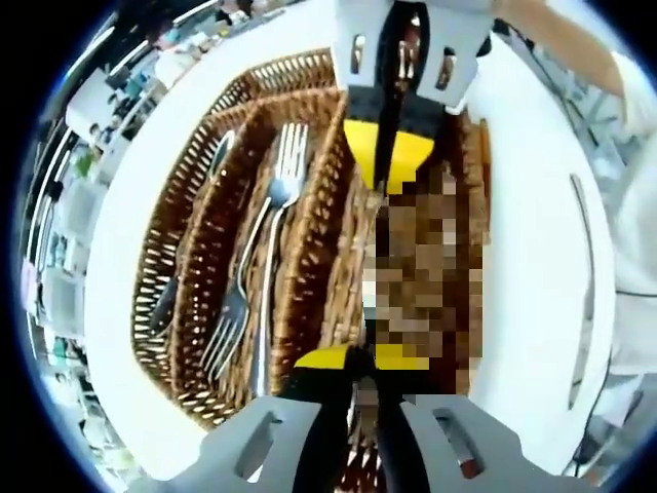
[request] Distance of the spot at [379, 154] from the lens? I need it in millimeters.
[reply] 119 mm
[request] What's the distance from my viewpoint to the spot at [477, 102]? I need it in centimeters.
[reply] 16 cm
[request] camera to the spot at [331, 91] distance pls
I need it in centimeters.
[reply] 13 cm
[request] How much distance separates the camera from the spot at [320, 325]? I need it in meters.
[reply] 0.13 m
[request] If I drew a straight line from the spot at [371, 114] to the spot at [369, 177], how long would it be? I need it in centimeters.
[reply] 4 cm
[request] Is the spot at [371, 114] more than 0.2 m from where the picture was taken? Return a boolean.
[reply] false
